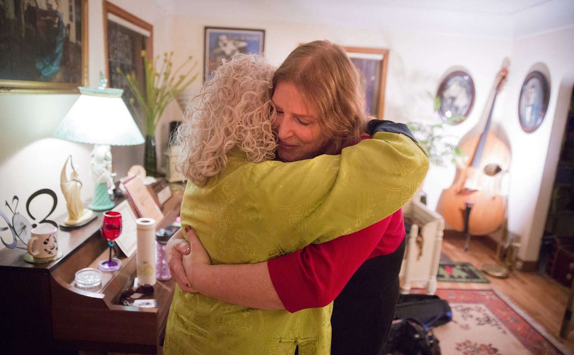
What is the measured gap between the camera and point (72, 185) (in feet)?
5.21

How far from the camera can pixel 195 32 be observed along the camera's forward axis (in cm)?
373

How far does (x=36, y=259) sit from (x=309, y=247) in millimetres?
1025

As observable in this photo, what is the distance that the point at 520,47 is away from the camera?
394 cm

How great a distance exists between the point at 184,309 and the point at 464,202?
359cm

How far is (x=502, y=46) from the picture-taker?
4.06 meters

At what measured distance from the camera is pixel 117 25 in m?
2.34

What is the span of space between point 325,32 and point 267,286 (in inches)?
138

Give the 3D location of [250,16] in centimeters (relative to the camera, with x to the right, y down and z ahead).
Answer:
(-37, -162, 372)

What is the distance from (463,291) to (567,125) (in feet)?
5.69

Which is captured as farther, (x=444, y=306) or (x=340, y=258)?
(x=444, y=306)

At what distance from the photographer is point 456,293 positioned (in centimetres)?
326

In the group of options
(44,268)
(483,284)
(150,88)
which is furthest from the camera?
(483,284)

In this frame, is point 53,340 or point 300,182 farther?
point 53,340

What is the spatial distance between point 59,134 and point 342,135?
127 cm

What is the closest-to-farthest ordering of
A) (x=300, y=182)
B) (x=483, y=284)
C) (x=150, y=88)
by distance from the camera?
(x=300, y=182) < (x=150, y=88) < (x=483, y=284)

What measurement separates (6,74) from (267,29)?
280cm

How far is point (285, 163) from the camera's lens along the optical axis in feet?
2.82

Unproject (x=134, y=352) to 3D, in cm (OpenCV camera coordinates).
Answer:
(-56, 65, 137)

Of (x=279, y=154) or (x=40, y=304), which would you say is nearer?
(x=279, y=154)

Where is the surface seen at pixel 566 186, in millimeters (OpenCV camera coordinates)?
(2611, 83, 3455)

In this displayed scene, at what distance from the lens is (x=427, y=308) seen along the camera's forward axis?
2797mm

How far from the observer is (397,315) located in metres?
2.58
